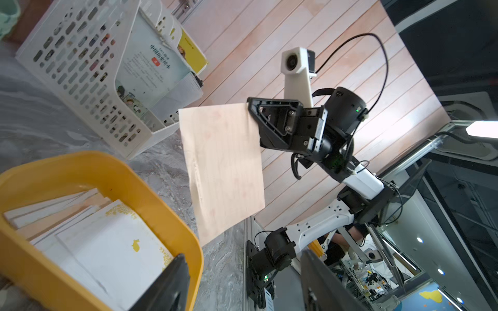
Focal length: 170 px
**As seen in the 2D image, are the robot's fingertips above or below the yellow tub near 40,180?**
The robot's fingertips appear below the yellow tub near 40,180 in the 2D image.

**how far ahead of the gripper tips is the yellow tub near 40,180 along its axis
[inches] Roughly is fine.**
4 in along the approach axis.

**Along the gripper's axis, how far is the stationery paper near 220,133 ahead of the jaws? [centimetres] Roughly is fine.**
Approx. 12 cm.

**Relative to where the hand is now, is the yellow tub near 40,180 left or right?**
For the yellow tub near 40,180, it's left.

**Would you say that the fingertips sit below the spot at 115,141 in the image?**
Yes.

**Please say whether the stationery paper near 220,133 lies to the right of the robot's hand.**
No

